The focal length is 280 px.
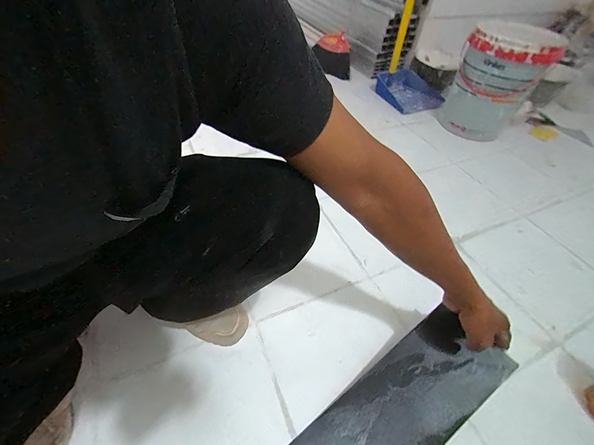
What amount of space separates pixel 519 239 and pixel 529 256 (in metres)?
0.055

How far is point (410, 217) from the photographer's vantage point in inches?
13.39

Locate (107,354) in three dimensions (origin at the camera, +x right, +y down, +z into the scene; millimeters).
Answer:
(-371, 258, 553)

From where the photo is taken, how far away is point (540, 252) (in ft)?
2.679

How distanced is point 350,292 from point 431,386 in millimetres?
239

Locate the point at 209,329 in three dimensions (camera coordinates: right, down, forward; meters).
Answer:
(-0.169, 0.207, 0.545)

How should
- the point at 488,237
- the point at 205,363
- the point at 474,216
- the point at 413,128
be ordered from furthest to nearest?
the point at 413,128 → the point at 474,216 → the point at 488,237 → the point at 205,363

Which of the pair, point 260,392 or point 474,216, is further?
point 474,216

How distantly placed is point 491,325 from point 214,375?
1.587ft

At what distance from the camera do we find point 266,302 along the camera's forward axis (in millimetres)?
638

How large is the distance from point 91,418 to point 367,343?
51.5cm

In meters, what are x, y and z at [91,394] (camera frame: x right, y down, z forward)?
(-0.371, 0.310, 0.509)

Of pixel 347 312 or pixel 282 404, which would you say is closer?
pixel 282 404

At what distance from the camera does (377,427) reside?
48.0 cm

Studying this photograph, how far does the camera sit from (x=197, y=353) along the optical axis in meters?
0.556

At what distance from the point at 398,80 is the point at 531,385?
1.513m

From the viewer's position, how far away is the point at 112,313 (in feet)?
1.919

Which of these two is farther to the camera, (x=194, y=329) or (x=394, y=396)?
(x=194, y=329)

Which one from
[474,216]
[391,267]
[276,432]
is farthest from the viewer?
[474,216]

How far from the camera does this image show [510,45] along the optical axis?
105.4 centimetres

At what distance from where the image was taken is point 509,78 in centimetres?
100.5

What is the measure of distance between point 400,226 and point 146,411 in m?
0.524

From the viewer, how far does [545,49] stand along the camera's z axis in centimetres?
94.5
